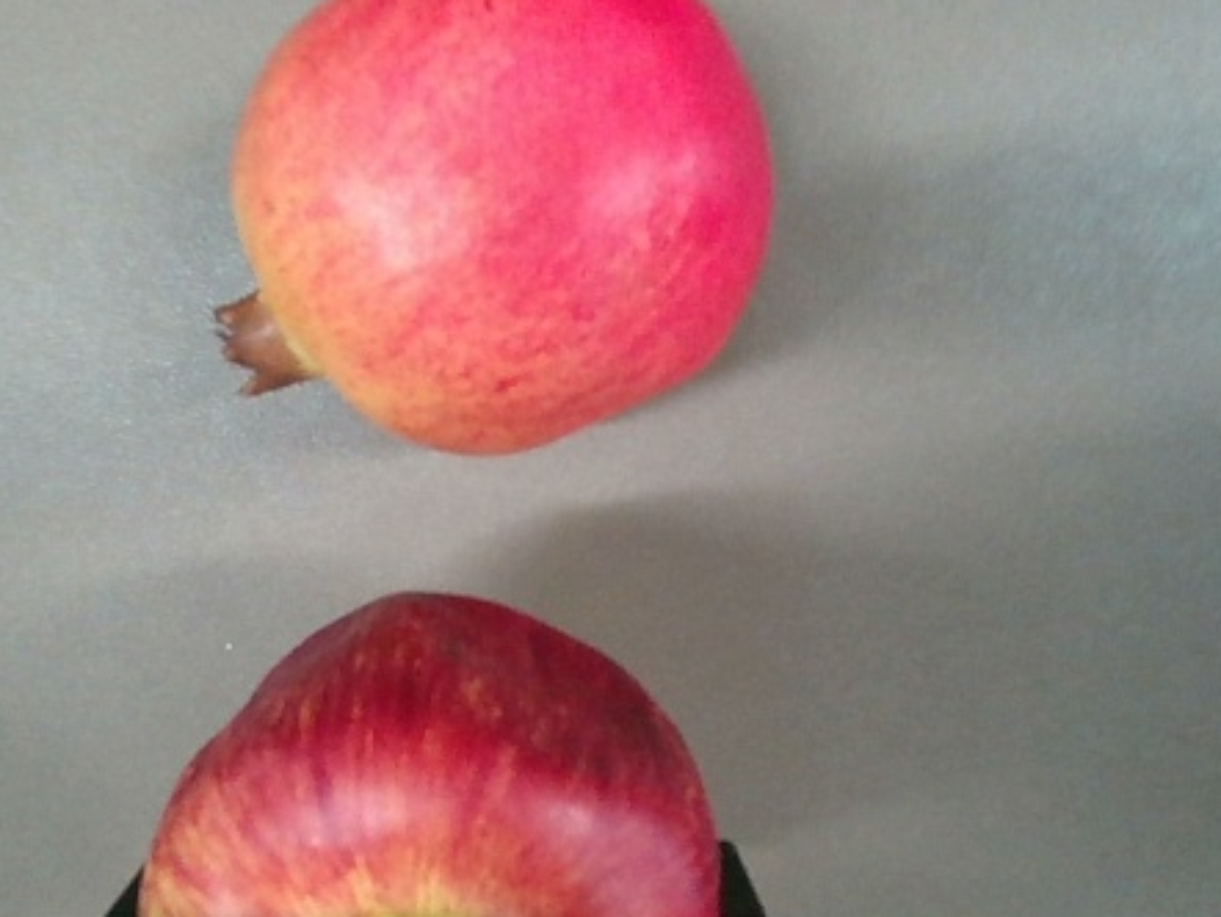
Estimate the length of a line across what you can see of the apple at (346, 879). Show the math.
True size ≈ 6.2 cm
Opposite edges: (142, 879), (716, 879)
Size in pixels = 716 - 142 = 574 px
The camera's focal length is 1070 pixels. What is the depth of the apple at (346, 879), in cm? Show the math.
Depth = focal length × true size / size in pixels = 1070 × 6.2 / 574 = 11.6 cm
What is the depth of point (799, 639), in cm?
20.8
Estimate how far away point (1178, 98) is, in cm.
18.5
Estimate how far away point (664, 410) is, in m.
0.202
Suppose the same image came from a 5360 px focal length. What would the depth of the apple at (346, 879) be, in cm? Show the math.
Depth = focal length × true size / size in pixels = 5360 × 6.2 / 574 = 57.9 cm
